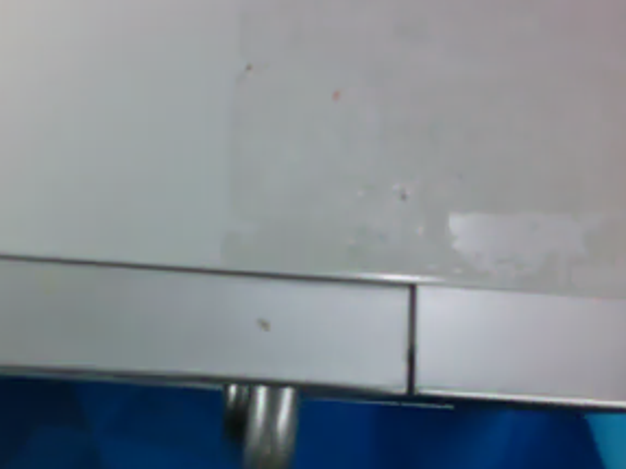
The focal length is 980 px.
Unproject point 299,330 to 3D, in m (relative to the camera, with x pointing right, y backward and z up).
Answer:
(-0.003, -0.217, -0.021)

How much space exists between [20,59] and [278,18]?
5.8cm

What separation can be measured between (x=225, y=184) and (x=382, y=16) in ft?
0.171

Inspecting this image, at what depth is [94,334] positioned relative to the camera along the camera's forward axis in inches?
8.27

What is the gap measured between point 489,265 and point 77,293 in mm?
91

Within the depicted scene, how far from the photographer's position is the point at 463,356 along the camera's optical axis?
221mm

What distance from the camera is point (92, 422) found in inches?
18.21

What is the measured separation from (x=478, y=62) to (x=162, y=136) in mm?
73

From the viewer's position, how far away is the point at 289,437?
0.827 ft

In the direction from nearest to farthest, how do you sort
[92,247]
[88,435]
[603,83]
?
[92,247]
[603,83]
[88,435]

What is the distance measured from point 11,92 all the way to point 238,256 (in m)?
0.062

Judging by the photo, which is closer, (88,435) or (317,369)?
(317,369)

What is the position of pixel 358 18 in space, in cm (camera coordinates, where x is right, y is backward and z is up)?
(1.0, -22.8, 4.8)

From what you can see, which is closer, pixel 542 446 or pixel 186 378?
pixel 186 378

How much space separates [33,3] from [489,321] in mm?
123

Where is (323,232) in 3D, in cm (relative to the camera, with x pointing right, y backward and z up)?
(0.2, -22.0, 0.0)

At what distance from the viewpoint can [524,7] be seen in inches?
9.20

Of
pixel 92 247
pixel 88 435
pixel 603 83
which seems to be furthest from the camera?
pixel 88 435

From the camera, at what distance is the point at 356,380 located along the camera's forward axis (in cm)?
21.7

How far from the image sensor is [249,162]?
0.721 ft

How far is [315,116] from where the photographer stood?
0.732 feet

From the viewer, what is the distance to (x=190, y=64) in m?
0.221

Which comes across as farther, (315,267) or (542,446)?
(542,446)
